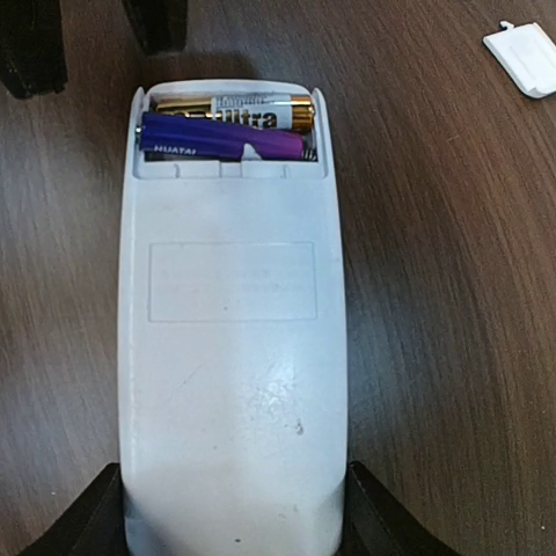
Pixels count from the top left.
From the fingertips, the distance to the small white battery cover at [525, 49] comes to 20.4 centimetres.
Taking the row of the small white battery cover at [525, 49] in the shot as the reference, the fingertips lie below it.
